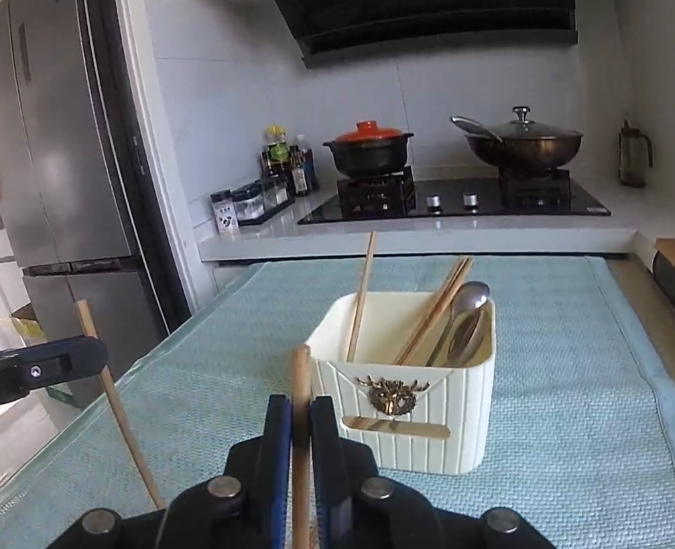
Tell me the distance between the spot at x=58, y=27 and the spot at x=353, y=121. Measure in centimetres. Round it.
100
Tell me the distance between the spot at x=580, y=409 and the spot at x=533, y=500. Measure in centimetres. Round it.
13
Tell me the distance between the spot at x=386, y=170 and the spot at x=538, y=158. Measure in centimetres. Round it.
40
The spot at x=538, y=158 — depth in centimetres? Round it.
85
